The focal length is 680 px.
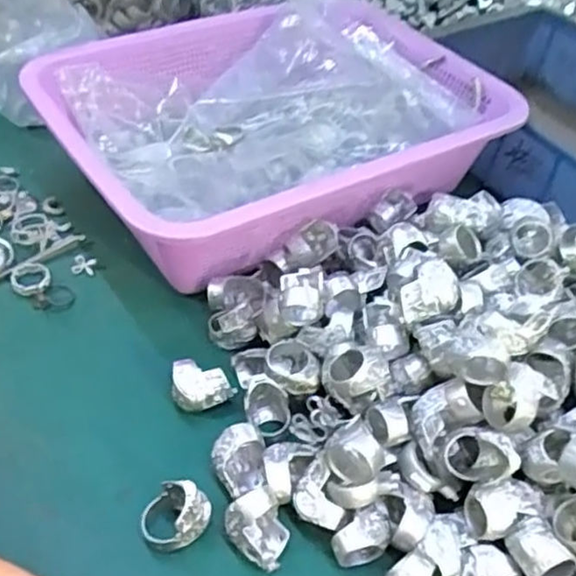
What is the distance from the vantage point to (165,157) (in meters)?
0.474

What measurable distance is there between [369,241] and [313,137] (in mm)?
99

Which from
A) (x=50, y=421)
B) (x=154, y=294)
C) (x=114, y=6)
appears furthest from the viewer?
(x=114, y=6)

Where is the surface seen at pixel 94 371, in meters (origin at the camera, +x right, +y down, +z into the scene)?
(-0.112, 0.048, 0.387)

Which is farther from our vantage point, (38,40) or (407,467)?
(38,40)

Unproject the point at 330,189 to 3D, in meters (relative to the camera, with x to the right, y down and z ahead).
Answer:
(0.024, -0.057, 0.402)

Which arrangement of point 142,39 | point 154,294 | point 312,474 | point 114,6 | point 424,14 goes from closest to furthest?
point 312,474, point 154,294, point 142,39, point 114,6, point 424,14

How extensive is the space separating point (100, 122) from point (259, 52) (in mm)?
144

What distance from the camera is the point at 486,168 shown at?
549 mm

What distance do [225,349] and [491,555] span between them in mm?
183

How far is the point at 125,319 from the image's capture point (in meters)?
0.418

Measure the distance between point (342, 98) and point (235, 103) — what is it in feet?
0.268

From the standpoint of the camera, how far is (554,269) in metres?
0.380

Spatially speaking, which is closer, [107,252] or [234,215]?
[234,215]

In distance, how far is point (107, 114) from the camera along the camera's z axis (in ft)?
1.600

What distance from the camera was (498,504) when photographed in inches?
12.08

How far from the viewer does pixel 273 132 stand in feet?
1.648

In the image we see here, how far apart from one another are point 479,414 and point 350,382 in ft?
0.208

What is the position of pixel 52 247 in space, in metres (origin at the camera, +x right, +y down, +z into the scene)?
(-0.157, -0.027, 0.450)

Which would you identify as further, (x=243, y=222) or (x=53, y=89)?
(x=53, y=89)

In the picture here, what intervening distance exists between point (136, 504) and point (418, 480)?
140 mm

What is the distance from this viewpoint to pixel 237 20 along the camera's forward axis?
554 millimetres

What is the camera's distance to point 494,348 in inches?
12.41
